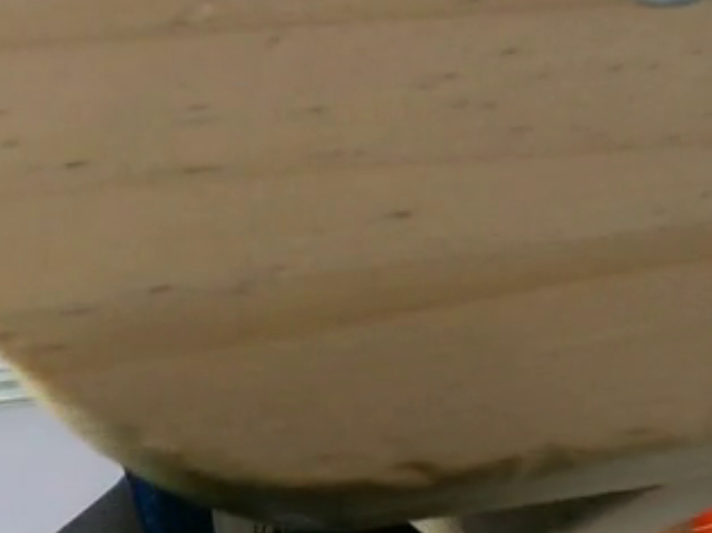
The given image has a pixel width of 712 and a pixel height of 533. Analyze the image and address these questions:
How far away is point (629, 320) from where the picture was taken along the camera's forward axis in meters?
0.05

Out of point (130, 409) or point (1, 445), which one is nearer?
point (130, 409)

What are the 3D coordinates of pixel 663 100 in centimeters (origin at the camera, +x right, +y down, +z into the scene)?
(2.0, -1.1, 6.2)

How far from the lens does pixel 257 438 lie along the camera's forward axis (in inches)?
2.01

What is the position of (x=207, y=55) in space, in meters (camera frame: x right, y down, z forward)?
(-0.011, -0.015, 0.062)

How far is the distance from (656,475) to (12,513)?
2.792 ft

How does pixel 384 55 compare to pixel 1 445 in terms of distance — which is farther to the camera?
pixel 1 445

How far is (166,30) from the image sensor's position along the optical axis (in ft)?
0.21

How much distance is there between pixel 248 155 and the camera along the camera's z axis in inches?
2.30

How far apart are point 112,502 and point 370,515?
5.3 centimetres

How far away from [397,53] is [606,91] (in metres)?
0.01

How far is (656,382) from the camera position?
0.174ft

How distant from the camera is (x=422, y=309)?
0.177ft

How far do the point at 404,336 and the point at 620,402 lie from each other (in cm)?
1.3

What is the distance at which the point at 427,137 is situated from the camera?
2.36 inches

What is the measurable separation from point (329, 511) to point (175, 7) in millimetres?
37

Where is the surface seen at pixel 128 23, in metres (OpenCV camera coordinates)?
(-0.016, -0.017, 0.063)

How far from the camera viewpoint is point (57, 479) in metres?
0.82

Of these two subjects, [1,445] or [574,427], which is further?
[1,445]

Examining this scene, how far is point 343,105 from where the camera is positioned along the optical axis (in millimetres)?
61
